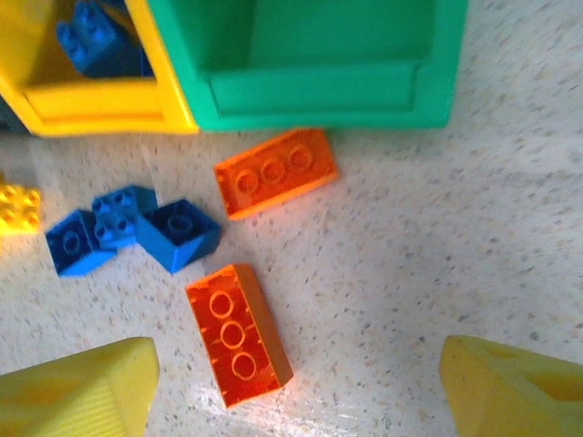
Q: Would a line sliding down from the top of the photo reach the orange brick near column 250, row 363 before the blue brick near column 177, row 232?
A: No
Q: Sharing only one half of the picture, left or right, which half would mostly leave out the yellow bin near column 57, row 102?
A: Right
